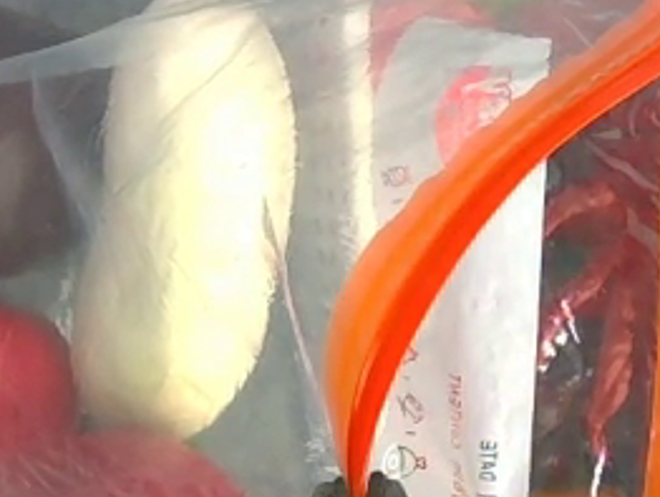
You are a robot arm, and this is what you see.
What distance is the point at <51, 354> from the camera at? Use centimetres.
Answer: 26.6
The point at <260, 36> farther than the point at <439, 253> by? Use centimetres.
Answer: 11.9
Determine the distance from the point at <51, 354> to the point at <142, 283>. Use centimetres.
Answer: 3.3
